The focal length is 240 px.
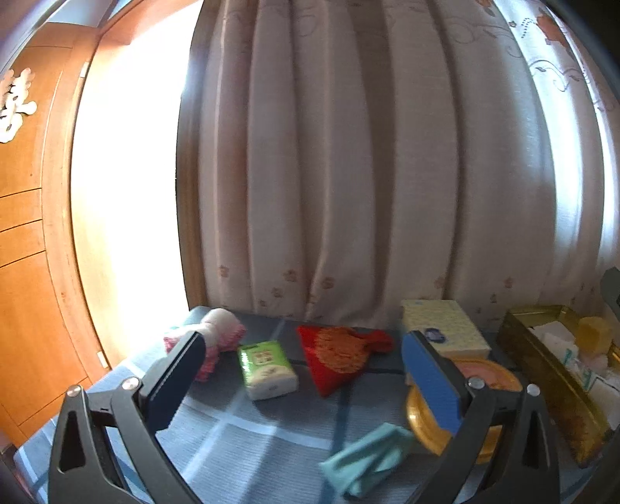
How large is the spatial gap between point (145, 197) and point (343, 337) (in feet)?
2.443

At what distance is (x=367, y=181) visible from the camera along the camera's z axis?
272 millimetres

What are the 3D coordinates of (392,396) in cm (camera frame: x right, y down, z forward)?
(9.2, 13.6, 20.8)

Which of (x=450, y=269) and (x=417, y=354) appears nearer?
(x=417, y=354)

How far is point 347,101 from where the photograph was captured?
9.11 inches

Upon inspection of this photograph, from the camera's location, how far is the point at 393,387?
220 millimetres

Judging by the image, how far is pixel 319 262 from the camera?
309 millimetres

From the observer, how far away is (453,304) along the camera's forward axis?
29.1cm

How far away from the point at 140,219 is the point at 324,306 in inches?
29.38

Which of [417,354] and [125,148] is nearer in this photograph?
[417,354]

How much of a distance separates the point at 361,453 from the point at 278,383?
0.345 feet

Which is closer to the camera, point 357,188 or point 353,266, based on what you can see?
point 357,188

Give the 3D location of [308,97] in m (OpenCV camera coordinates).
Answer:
(0.006, -0.225, 0.261)

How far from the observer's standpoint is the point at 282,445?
15.6 centimetres

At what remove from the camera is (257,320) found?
1.169ft

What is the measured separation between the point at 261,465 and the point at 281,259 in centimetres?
25.8

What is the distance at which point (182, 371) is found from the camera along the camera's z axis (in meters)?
0.080
